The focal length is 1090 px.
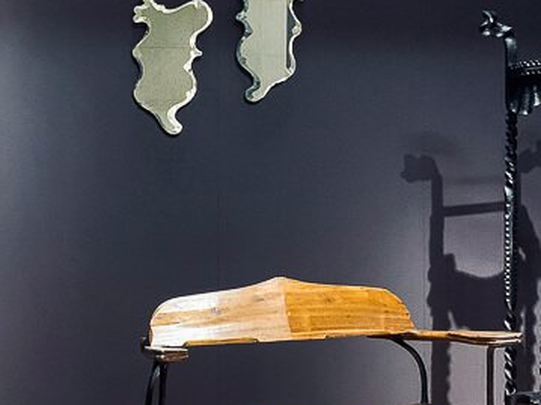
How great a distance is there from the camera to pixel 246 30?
4.37 metres

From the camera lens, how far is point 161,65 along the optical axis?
4.28 m

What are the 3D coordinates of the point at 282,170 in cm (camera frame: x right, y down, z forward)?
(5, -13, 446)

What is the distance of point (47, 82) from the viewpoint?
417 cm

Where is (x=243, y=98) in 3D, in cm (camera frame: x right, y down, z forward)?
(-11, -42, 440)

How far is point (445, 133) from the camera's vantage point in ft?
15.3

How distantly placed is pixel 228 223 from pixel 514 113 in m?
1.19

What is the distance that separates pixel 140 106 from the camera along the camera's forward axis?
427 centimetres

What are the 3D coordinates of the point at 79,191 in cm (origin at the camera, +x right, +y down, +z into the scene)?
(-74, -4, 422)

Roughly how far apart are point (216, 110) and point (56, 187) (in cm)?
71

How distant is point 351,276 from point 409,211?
37cm

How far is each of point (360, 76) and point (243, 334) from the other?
1.53 m

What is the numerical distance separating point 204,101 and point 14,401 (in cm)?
137

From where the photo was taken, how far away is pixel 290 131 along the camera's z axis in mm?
4466

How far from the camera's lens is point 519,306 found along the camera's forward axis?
4.77 metres

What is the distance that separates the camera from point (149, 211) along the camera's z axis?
14.1ft

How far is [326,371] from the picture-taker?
4490mm

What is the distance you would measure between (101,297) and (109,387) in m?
0.35
